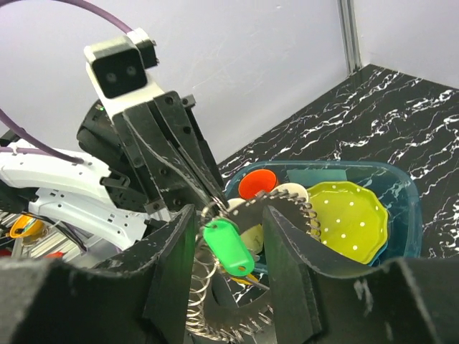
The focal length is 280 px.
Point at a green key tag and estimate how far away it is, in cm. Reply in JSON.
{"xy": [220, 233], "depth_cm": 18.7}
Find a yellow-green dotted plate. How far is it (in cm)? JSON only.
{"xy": [353, 216], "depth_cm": 52.3}
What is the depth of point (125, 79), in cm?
24.3
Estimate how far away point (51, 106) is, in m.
0.64
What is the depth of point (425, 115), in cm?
65.2
